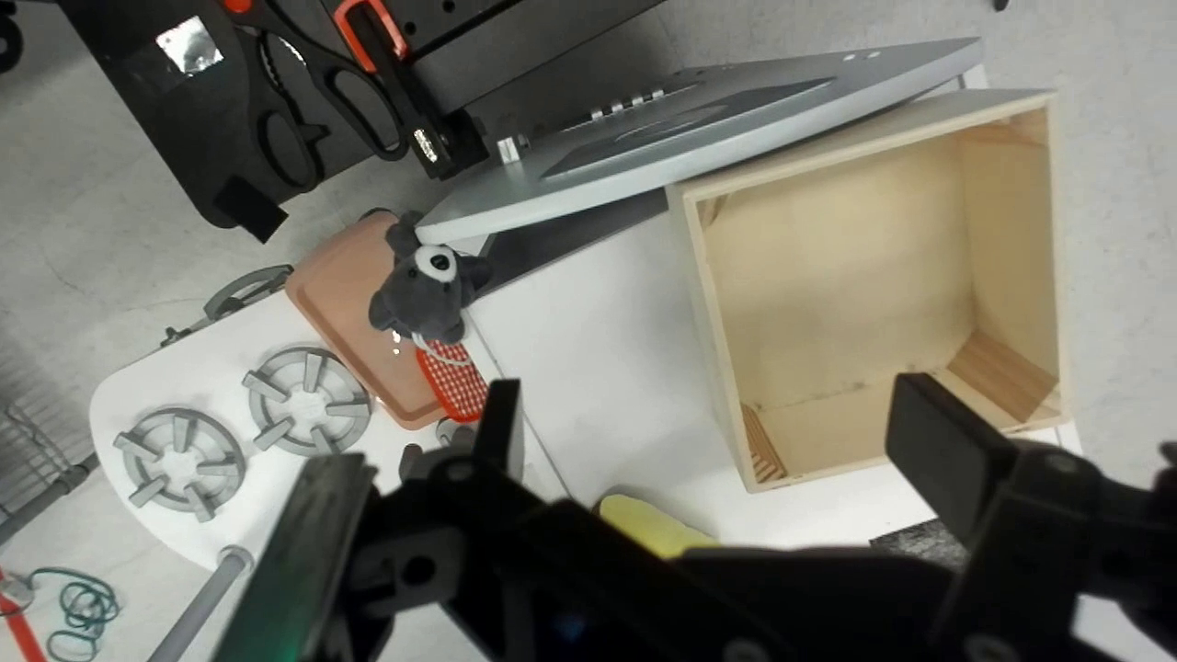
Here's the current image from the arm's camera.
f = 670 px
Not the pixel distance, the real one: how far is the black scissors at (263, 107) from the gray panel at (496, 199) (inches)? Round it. 8
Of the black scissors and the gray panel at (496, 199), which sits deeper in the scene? black scissors
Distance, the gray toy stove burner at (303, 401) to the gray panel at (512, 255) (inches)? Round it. 20
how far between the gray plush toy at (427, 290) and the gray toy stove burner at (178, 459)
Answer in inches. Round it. 26
